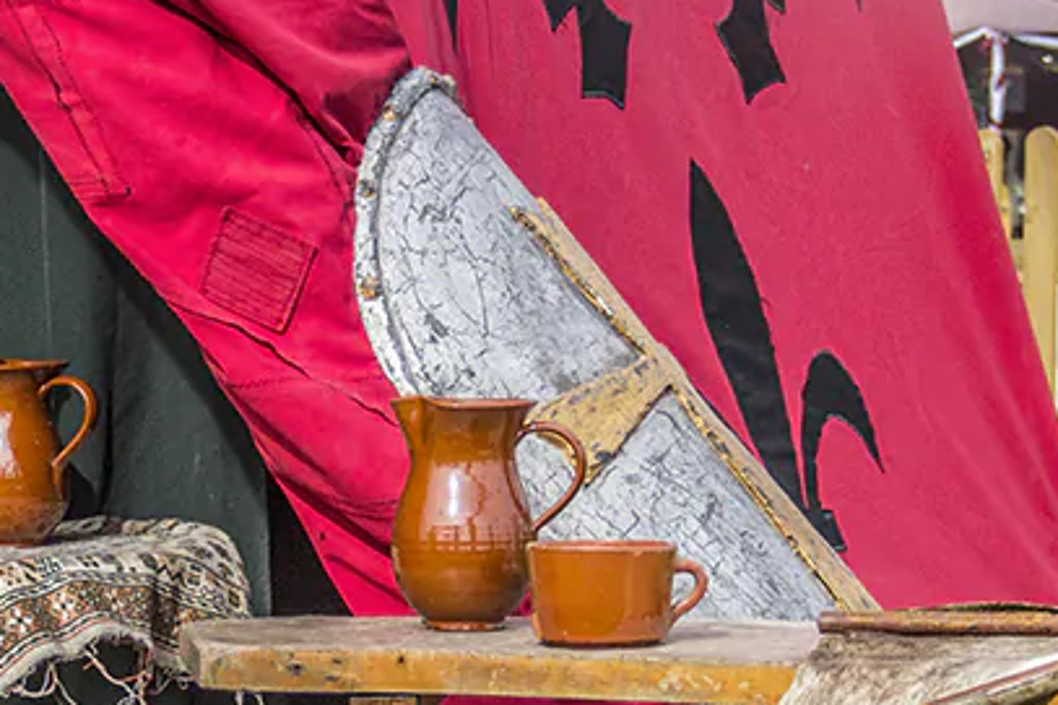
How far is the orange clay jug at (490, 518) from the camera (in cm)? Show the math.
Edge pixels: (485, 397), (485, 630)
Real size: about 26.0 cm
Size in pixels = 630 - 397 = 233 px
Focal length: about 2200 px
Distance from the camera = focal length * real size / size in pixels = 2200 * 26.0 / 233 = 245.5 cm
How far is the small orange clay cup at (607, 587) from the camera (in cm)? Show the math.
Edge pixels: (529, 592), (706, 592)
Real size: about 18.8 cm
Size in pixels = 706 - 529 = 177 px
Distance from the camera = focal length * real size / size in pixels = 2200 * 18.8 / 177 = 233.7 cm
